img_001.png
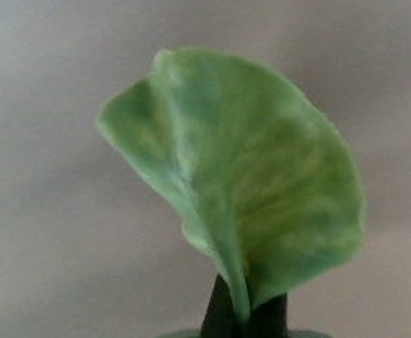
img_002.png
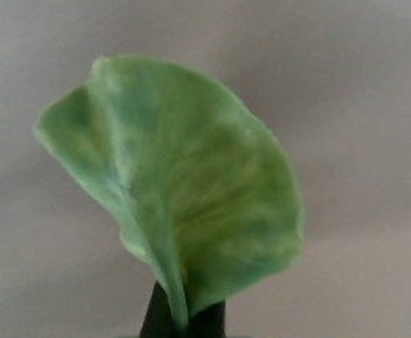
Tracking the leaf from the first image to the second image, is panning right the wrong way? Yes
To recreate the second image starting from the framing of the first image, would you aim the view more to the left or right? Right
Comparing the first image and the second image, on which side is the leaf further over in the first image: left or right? Right
